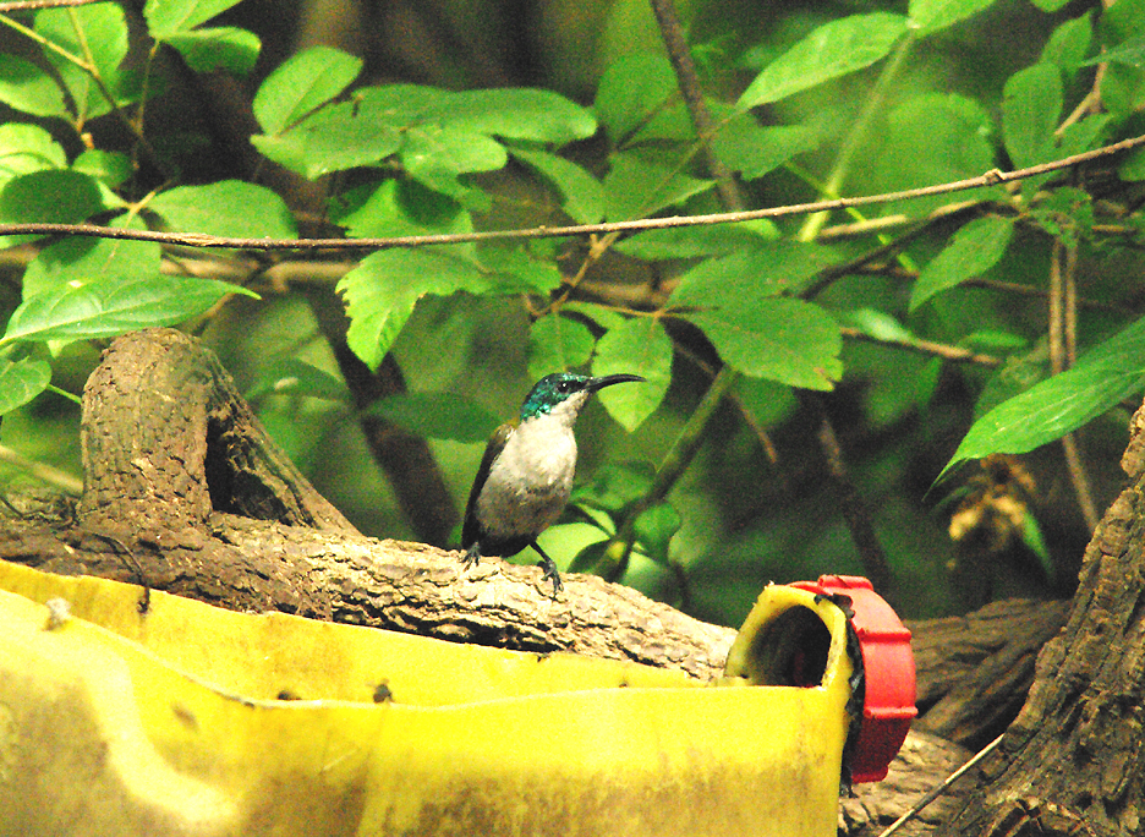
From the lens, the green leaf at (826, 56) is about 58.7 centimeters away.
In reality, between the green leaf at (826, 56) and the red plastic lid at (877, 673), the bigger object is the green leaf.
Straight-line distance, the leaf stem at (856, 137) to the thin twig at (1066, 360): 16.8 centimeters.
